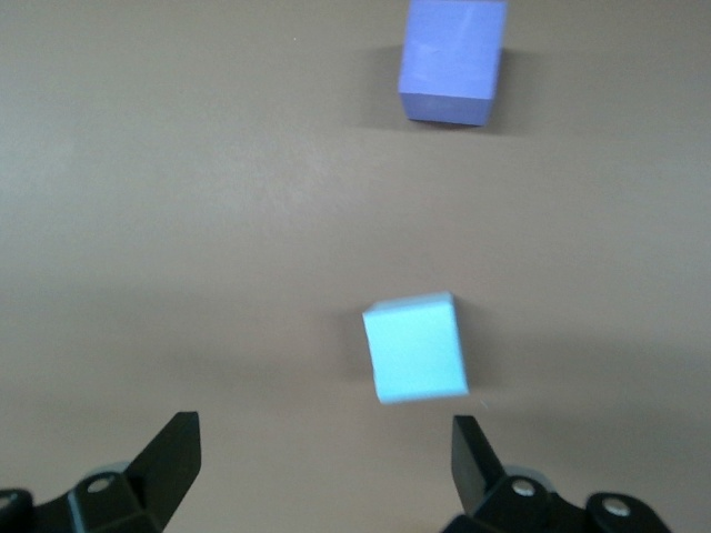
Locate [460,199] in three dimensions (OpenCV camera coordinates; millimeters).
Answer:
(79, -53, 331)

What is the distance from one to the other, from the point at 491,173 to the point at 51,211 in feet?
1.311

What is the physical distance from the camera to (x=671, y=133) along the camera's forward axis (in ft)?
0.988

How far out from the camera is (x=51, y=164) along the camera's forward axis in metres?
0.401

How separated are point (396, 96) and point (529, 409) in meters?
0.265

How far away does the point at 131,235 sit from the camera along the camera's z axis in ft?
1.273

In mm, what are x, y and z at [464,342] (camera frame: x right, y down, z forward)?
(83, 58, 336)

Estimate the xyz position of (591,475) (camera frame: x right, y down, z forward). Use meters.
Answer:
(0.177, 0.157, 0.322)

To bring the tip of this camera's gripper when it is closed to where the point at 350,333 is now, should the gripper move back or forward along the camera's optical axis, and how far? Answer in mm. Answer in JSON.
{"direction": "forward", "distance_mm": 190}

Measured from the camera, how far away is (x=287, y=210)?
359 mm

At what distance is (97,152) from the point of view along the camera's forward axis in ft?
1.282

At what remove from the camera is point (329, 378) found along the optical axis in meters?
0.359

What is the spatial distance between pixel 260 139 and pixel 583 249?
270 millimetres

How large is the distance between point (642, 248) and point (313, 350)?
262mm

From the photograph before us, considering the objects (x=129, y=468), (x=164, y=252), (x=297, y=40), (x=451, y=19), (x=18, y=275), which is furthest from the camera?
(x=18, y=275)

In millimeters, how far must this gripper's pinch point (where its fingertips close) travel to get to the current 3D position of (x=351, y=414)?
203

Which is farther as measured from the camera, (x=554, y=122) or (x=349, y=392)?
(x=349, y=392)

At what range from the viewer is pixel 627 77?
1.000 ft

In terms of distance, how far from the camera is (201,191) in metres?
0.373

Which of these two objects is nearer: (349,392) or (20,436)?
(349,392)

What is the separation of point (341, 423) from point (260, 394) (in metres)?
0.075

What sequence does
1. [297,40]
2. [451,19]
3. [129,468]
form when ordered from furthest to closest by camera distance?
[297,40] > [451,19] > [129,468]

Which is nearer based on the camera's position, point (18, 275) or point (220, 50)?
point (220, 50)

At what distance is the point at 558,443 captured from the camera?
326 mm

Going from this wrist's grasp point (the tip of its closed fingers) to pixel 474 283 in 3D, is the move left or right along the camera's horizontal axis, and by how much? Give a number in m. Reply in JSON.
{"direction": "right", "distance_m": 0.101}

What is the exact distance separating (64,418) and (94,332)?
0.093 meters

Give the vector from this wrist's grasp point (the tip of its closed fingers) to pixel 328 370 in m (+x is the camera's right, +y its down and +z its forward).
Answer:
(-0.014, 0.025, 0.195)
